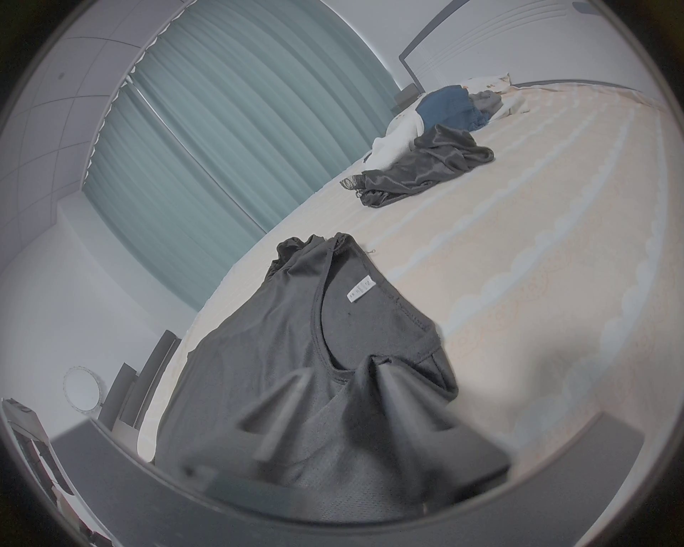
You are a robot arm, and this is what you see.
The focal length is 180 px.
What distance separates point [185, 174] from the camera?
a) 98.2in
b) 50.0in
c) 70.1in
b
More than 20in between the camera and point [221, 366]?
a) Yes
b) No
b
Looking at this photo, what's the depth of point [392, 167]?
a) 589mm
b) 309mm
b
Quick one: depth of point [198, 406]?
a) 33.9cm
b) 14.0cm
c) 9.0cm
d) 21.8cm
d
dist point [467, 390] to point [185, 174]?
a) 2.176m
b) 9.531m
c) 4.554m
a
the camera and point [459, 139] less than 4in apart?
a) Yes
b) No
b
